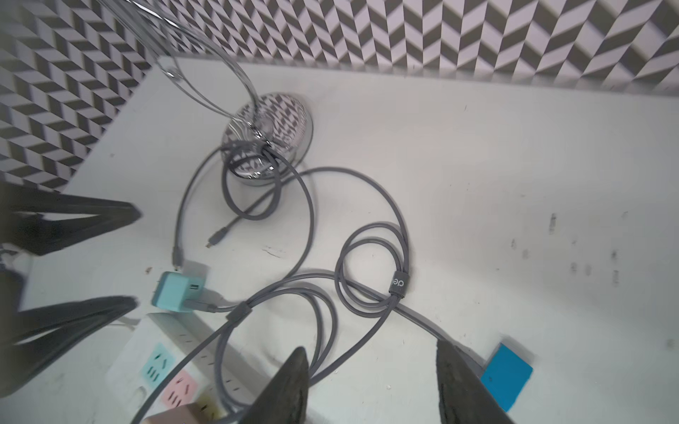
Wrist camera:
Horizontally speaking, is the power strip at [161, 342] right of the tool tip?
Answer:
No.
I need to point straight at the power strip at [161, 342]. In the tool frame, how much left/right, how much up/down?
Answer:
You'd move 21.6 centimeters left and 14.3 centimeters down.
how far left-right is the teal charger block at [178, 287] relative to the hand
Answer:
Estimate: 21.6 centimeters left.
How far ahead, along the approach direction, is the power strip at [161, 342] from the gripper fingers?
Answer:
Around 11.5 centimeters forward.
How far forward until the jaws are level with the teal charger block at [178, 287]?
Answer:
The teal charger block at [178, 287]: 15.8 centimeters.
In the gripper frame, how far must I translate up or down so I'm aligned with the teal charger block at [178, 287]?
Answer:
It's 10.9 centimeters down.
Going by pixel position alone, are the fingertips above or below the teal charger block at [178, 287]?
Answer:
In the photo, the fingertips are below the teal charger block at [178, 287].
